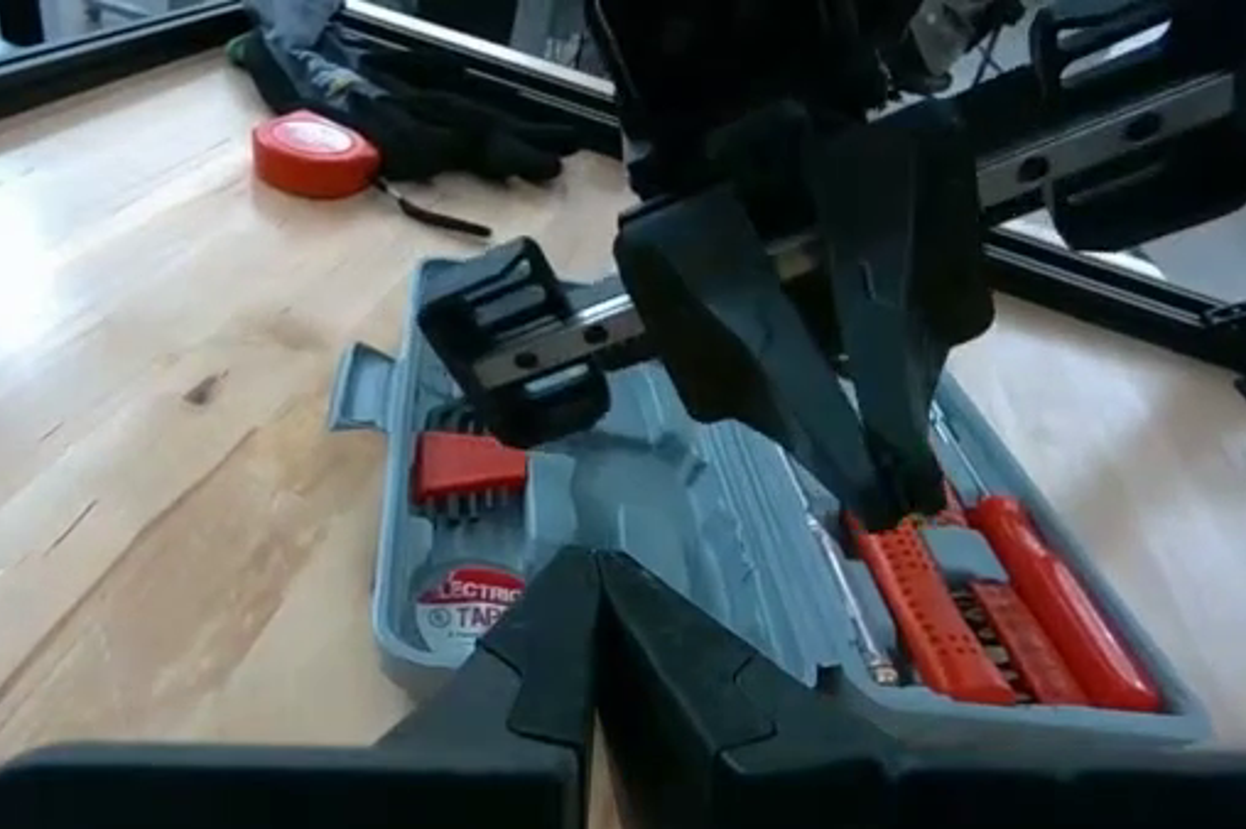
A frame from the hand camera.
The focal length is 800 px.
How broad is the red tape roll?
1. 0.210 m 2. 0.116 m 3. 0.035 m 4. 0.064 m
4
